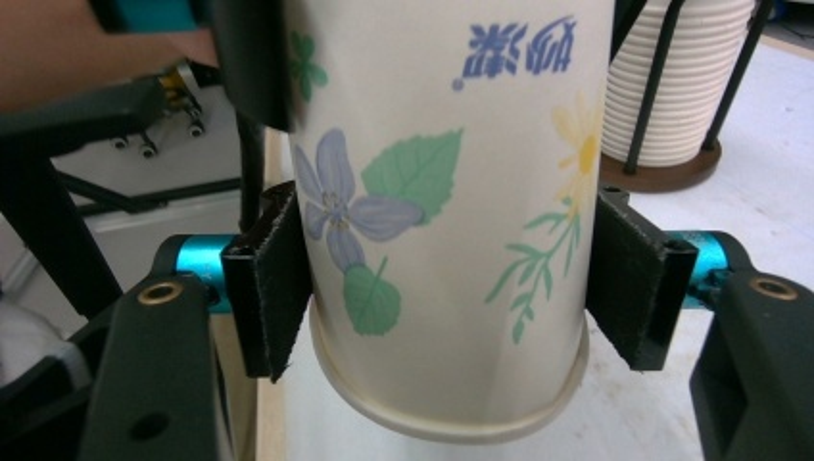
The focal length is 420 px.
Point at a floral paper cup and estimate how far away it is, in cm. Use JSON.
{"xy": [450, 91], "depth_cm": 6.1}
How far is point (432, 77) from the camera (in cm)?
6.0
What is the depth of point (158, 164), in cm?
169.0
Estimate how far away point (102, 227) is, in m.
1.38
